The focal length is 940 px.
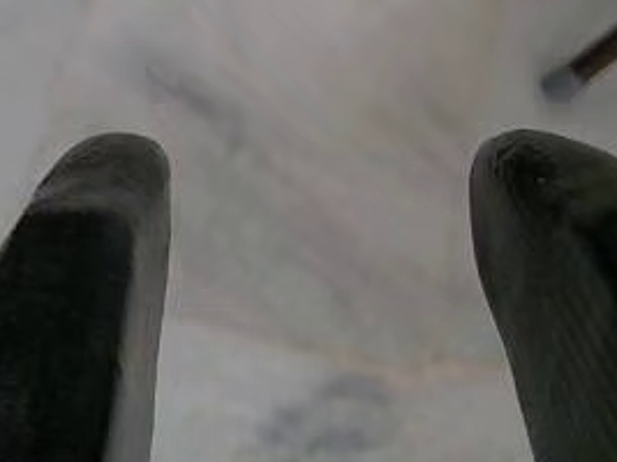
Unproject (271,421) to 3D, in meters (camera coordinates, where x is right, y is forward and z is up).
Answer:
(-0.030, 0.699, -0.134)

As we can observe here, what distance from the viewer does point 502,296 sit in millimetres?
99

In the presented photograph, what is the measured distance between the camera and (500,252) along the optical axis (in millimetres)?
98

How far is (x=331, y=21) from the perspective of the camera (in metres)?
0.725

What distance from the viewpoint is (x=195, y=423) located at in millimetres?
691

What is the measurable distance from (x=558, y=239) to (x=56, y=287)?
0.041 meters

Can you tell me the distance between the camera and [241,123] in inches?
27.93

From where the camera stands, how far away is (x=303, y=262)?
0.709 meters

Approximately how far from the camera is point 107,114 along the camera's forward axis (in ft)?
2.286

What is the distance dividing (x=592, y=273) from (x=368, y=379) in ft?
2.117

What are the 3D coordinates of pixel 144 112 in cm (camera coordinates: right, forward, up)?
(-12.6, 70.1, 9.1)

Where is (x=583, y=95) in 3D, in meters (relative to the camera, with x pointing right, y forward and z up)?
(0.214, 0.764, 0.109)

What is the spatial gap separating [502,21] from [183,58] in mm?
257

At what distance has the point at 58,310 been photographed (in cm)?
6.2

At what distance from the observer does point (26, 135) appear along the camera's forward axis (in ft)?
2.259
